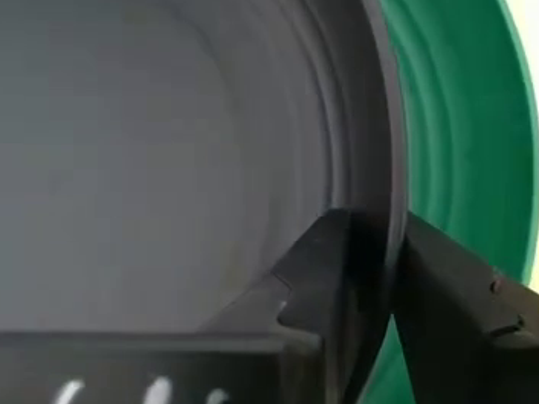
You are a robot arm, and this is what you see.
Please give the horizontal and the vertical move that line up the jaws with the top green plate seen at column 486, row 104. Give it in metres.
right by 0.038 / up by 0.019
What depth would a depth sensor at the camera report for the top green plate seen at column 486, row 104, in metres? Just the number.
0.146
